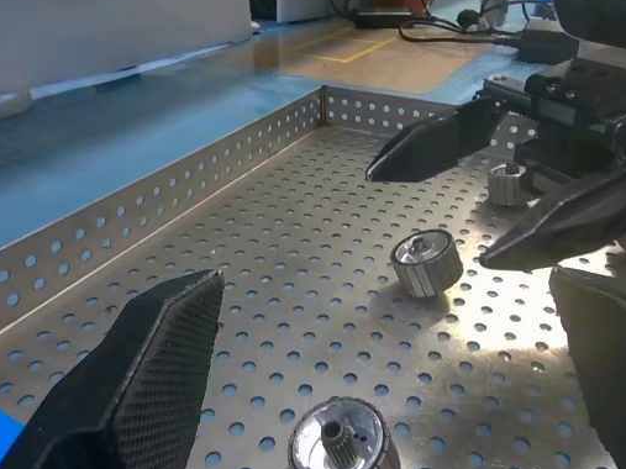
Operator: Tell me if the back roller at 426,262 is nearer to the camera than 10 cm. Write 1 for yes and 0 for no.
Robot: 0
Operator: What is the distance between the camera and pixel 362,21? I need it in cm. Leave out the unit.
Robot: 98.5
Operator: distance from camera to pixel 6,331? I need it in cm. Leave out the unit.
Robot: 25.3
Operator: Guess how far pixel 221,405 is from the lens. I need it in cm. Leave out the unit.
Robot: 21.2
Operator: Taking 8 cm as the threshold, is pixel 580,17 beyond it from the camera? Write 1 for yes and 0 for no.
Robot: 1
